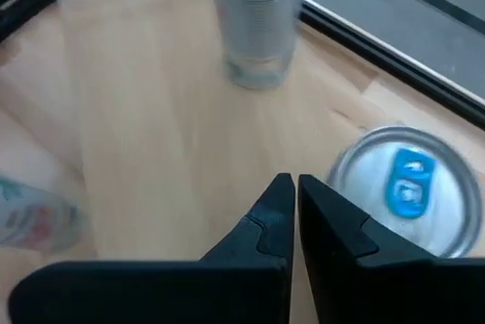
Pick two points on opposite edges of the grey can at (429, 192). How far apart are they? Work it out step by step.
Actual size ≈ 5.1 cm
Edges: (352, 145), (482, 226)
Size in the image = √((482 − 352)² + (226 − 145)²) = 153 px
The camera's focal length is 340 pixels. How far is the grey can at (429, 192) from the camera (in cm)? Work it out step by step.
Distance = focal length × actual size ÷ size in the image = 340 × 5.1 ÷ 153 = 11.3 cm
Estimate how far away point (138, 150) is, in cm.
26.2
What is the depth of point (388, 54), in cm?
45.7
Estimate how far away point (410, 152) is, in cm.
12.1
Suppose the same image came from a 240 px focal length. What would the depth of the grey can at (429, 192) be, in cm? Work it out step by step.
Distance = focal length × actual size ÷ size in the image = 240 × 5.1 ÷ 153 = 8.0 cm
